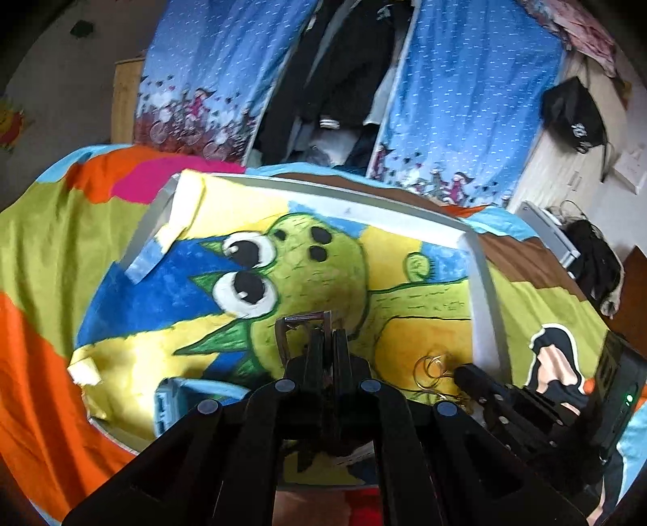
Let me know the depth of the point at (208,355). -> 16.9cm
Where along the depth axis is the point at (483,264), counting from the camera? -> 24.2cm
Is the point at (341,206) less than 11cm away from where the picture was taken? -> No
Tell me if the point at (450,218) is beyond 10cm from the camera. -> Yes
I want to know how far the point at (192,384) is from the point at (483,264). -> 30.0cm
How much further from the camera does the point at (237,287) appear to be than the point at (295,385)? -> 12.9cm
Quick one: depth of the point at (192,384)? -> 13.4cm
